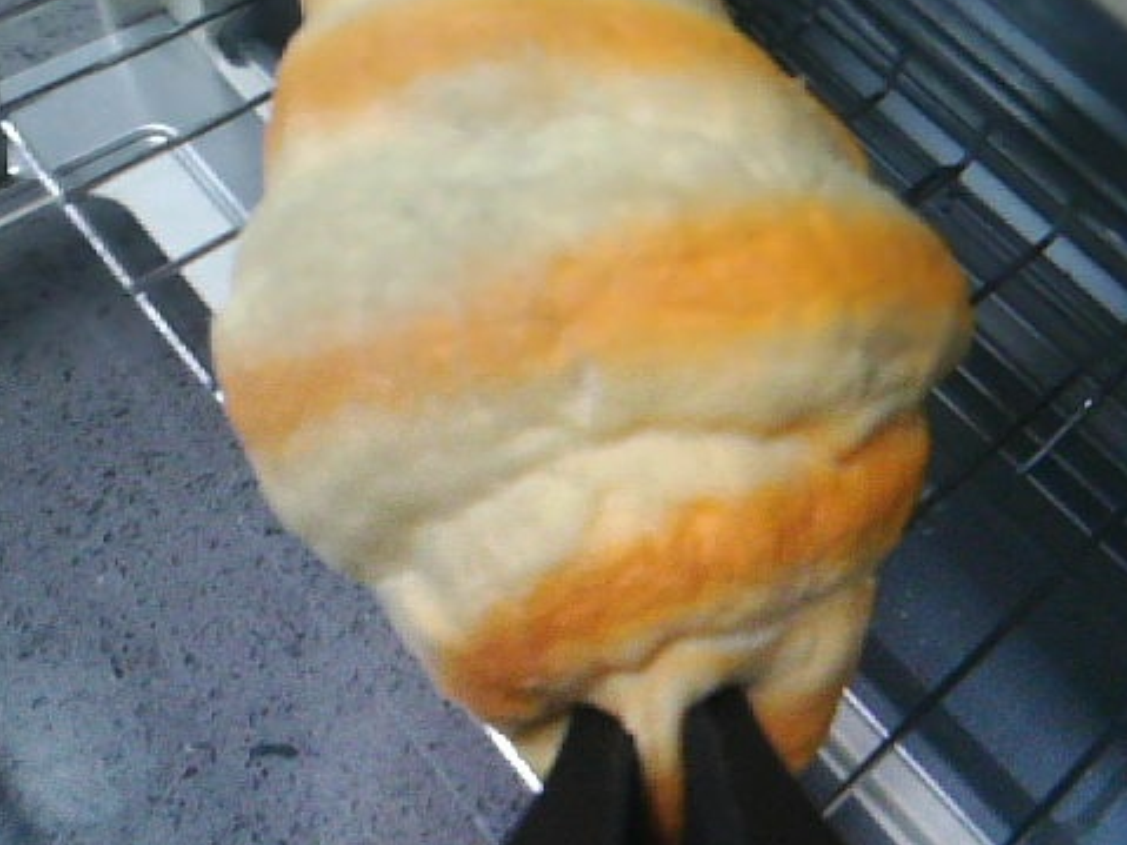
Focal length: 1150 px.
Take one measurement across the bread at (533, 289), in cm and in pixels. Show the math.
True size ≈ 9.1 cm
Endpoints: (301, 29), (855, 651)
Apparent size = √((855 - 301)² + (651 - 29)²) = 833 px
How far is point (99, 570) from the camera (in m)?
0.247
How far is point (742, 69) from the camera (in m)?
0.125
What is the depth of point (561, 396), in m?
0.107
